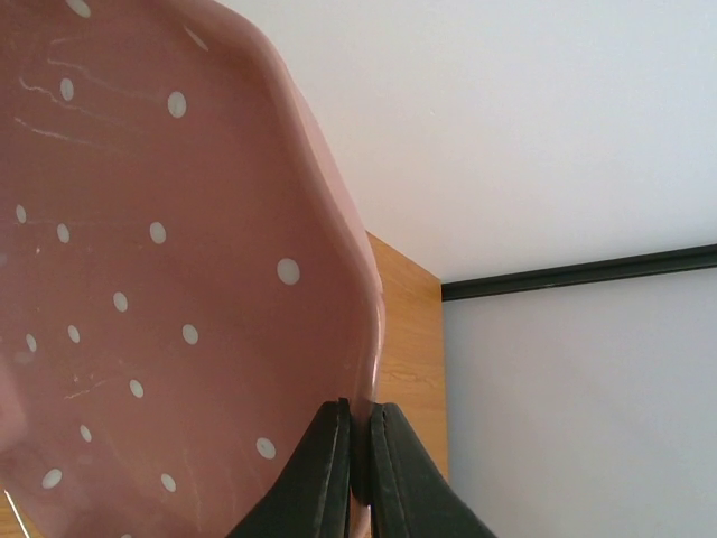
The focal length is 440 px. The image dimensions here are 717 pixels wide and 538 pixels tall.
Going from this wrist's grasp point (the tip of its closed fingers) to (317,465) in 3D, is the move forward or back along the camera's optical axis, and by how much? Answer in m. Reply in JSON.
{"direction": "back", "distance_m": 0.031}

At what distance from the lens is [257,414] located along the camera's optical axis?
127 mm

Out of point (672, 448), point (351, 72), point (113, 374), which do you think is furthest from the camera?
point (672, 448)

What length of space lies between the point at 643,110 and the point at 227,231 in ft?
1.351

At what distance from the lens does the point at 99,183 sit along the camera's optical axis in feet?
0.454

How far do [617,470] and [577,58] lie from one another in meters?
0.632

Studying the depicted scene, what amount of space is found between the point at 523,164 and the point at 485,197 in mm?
79

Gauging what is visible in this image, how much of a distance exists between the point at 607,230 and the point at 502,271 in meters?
0.215

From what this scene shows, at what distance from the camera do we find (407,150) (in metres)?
0.446

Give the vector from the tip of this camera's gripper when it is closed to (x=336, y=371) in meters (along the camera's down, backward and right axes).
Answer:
(-0.009, -0.016, -0.006)

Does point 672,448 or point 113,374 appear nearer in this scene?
point 113,374

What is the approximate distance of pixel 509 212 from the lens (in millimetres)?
575

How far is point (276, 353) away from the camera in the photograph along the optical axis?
119 mm

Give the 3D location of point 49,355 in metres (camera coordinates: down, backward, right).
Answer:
(0.032, -0.160, -0.113)

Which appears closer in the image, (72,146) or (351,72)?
(72,146)

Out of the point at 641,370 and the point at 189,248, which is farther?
the point at 641,370

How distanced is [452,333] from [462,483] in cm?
27.5

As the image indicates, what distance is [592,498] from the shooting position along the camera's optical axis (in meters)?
0.682

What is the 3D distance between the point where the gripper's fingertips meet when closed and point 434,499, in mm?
41

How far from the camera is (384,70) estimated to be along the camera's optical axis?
1.126 feet

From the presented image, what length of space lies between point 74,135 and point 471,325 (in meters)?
0.804

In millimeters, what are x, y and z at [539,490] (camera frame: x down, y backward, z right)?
(366, -723, 307)

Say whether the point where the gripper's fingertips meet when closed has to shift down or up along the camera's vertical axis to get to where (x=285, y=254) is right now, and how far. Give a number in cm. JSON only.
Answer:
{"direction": "up", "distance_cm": 3.9}

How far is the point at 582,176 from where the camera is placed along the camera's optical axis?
0.486 metres

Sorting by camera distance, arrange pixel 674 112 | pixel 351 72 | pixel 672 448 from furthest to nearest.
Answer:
pixel 672 448
pixel 674 112
pixel 351 72

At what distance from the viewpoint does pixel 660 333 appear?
693 millimetres

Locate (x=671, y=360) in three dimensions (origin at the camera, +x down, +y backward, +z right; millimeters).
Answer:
(140, -676, 494)
